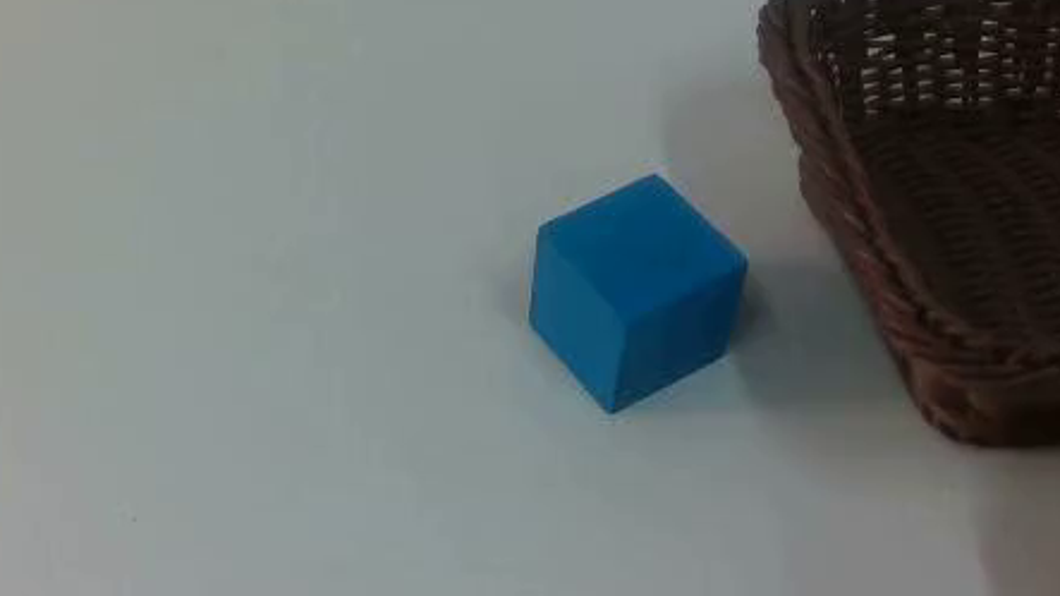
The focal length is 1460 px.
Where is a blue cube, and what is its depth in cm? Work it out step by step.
Pixel: (637, 276)
Edge pixels: (543, 337), (727, 241)
Size in the image = sqrt((727 - 543)**2 + (337 - 241)**2) = 208 px
Physical size ~ 7.0 cm
Distance from the camera = focal length * physical size / size in the image = 1460 * 7.0 / 208 = 49.1 cm
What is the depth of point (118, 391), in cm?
50.0
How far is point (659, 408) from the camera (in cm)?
48.9
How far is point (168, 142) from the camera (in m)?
0.582
